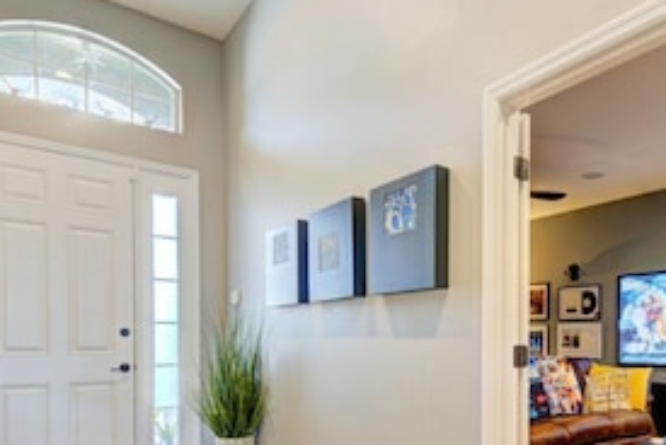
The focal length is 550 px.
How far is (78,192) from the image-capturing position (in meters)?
4.25

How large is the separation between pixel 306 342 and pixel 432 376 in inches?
48.7

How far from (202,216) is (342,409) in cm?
226

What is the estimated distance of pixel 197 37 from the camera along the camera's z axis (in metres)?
4.88

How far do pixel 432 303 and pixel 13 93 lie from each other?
10.8 ft

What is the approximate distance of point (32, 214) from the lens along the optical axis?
4105 mm

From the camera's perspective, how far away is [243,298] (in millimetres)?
4241

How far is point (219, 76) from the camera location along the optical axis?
4891 mm

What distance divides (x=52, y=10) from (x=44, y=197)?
1226mm

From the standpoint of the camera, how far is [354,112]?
2.97m

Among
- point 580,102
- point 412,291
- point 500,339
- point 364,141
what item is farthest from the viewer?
point 580,102

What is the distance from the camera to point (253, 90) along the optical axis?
426 centimetres

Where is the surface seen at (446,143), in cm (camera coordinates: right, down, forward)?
(48, -30, 226)

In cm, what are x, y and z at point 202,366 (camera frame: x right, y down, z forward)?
(-94, 114, 436)

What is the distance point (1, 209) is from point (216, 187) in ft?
4.40

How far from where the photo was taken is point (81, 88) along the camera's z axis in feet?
14.7

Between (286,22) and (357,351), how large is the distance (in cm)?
212

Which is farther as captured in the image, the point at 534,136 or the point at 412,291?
the point at 534,136

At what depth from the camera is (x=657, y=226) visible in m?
5.09

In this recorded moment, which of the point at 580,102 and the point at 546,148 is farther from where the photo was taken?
the point at 546,148

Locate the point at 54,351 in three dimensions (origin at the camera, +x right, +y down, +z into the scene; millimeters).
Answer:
(-1747, 911, 3989)

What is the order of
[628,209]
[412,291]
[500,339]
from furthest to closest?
[628,209], [412,291], [500,339]

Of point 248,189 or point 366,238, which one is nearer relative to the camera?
point 366,238
